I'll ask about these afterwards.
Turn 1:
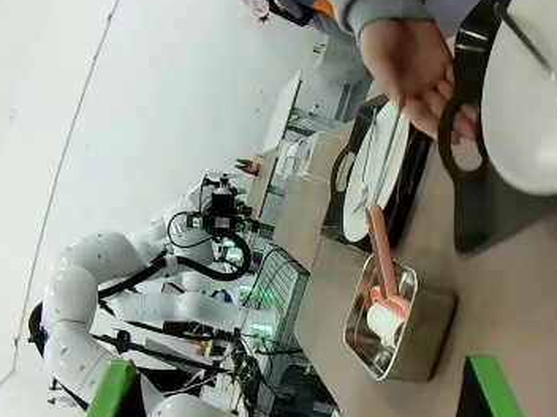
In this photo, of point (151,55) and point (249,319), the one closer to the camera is point (249,319).
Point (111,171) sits 452 cm from the camera.
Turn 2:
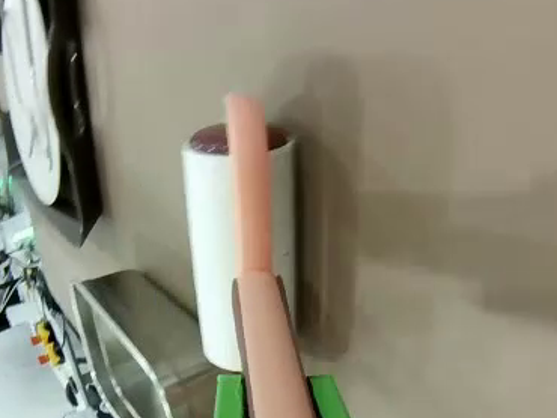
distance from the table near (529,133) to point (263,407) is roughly 10 cm
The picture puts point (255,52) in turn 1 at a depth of 465 cm.
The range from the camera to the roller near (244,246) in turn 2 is 18 cm.
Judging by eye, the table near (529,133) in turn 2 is 14 cm from the camera.
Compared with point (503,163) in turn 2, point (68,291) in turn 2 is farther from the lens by 58 cm.
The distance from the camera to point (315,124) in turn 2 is 22 cm.
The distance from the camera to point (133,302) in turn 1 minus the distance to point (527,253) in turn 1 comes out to 159 cm.
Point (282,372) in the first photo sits 216 cm from the camera.
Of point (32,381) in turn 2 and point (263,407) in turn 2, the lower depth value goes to point (263,407) in turn 2.
